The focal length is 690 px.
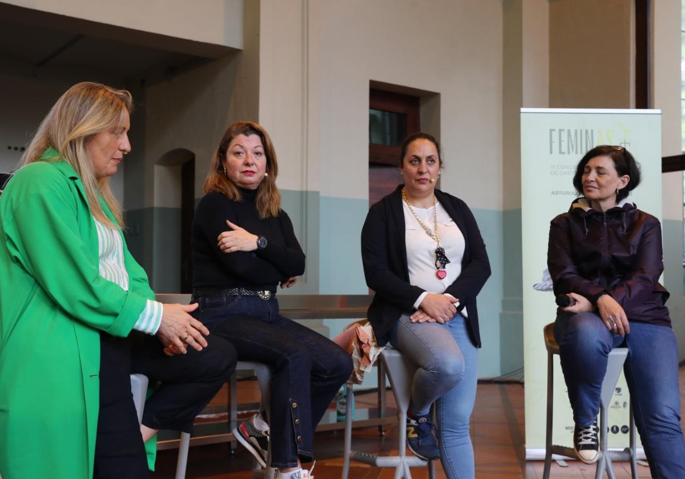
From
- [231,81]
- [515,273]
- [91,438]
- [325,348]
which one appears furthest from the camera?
[515,273]

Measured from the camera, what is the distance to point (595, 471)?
138 inches

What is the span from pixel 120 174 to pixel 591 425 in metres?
6.48

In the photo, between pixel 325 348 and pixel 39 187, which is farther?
pixel 325 348

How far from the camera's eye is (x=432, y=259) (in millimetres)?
2625

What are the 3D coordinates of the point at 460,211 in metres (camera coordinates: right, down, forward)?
(0.47, -0.11, 2.77)

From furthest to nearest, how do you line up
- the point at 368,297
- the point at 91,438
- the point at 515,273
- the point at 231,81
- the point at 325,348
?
the point at 515,273
the point at 231,81
the point at 368,297
the point at 325,348
the point at 91,438

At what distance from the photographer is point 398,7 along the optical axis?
6277mm

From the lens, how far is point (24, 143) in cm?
758

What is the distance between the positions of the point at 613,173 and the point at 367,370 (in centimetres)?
123

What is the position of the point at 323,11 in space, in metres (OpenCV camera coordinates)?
(-0.16, -1.91, 5.76)

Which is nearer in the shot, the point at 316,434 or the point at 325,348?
the point at 325,348

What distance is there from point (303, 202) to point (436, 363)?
10.6 feet

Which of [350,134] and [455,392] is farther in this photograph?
[350,134]

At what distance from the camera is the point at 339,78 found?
5.84m

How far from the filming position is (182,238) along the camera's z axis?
281 inches

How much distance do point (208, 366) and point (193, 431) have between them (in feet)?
4.74

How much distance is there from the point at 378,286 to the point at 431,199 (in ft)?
1.53

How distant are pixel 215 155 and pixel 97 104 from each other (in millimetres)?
737

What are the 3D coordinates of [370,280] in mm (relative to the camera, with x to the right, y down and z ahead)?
(106, 156, 2590)

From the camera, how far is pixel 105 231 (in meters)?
1.94

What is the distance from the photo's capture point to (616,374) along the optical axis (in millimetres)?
2492

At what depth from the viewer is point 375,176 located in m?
6.43
